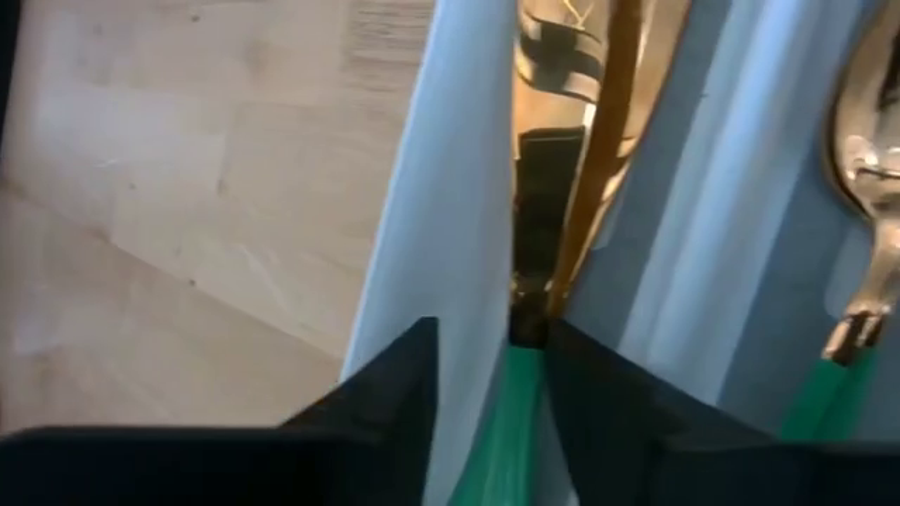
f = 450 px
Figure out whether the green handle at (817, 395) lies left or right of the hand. right
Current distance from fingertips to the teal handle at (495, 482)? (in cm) 3.5
